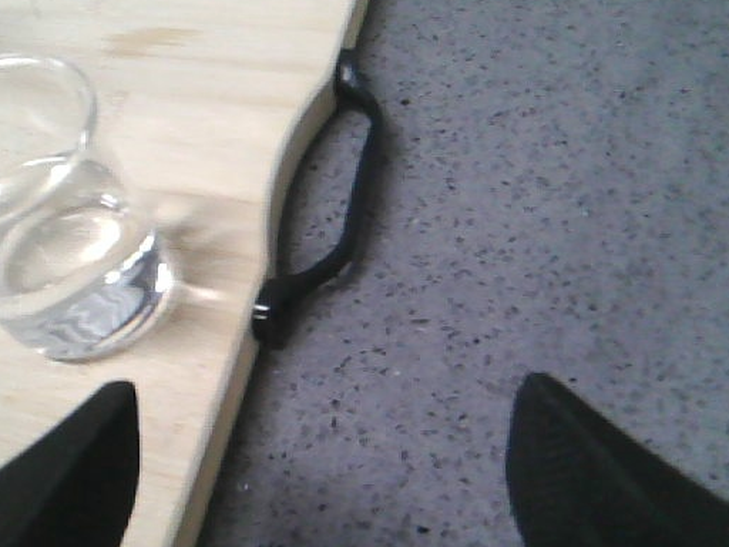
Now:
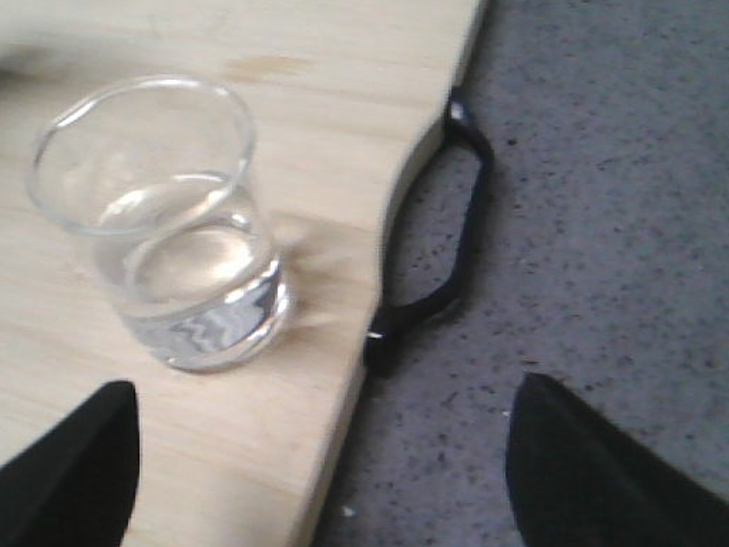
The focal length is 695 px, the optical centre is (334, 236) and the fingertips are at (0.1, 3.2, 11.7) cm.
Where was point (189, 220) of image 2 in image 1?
[38, 201]
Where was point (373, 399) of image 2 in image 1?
[267, 372]
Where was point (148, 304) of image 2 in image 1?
[20, 294]
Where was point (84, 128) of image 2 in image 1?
out of view
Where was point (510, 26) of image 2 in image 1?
out of view
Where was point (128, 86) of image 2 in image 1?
out of view
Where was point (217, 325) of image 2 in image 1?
[95, 311]
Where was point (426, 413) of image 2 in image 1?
[320, 381]
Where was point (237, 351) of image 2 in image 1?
[119, 336]
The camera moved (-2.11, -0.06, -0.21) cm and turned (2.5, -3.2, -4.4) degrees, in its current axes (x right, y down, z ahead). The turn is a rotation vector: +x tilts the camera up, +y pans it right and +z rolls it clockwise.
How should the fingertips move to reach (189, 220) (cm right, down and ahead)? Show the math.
Same point in image 1: (38, 201)
Lens distortion: small
Without the rotation = (38, 201) rotated by (-2.5, 3.2, 4.4) degrees = (86, 211)
Parallax in x = 86 - 189 = -103 px
Pixels from centre = 86 - 334 = -248 px
Depth = (focal length · move right - pixels from centre · move ahead) / parallax = (695 · (-2.11) - (-248) · (-0.21)) / (-103) = (-1466.45 - 52.08) / (-103) = -1518.53 / (-103) = 14.7 cm
Right of the camera = (x - centre x) · depth / focal length = (189 - 334) · 14.7 / 695 = -3.1 cm
Down from the camera = (y - centre y) · depth / focal length = (220 - 236) · 14.7 / 695 = -0.3 cm
From the fingertips = (right, down, depth) - fingertips = (-3.1, -0.3, 14.7) - (0.1, 3.2, 11.7) = (-3.2, -3.5, 3.0) cm
If I closed now, would that point be between the fingertips? no
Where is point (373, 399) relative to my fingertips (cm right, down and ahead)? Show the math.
Same point in image 1: (267, 372)
Lens distortion: small
Without the rotation = (267, 372) rotated by (-2.5, 3.2, 4.4) degrees = (294, 399)
Parallax in x = 294 - 373 = -79 px
Pixels from centre = 294 - 334 = -40 px
Depth = (focal length · move right - pixels from centre · move ahead) / parallax = (695 · (-2.11) - (-40) · (-0.21)) / (-79) = (-1466.45 - 8.4) / (-79) = -1474.85 / (-79) = 18.7 cm
Right of the camera = (x - centre x) · depth / focal length = (373 - 334) · 18.7 / 695 = 1.0 cm
Down from the camera = (y - centre y) · depth / focal length = (399 - 236) · 18.7 / 695 = 4.4 cm
From the fingertips = (right, down, depth) - fingertips = (1.0, 4.4, 18.7) - (0.1, 3.2, 11.7) = (0.9, 1.2, 7.0) cm
If I closed now, would that point be between the fingertips? no
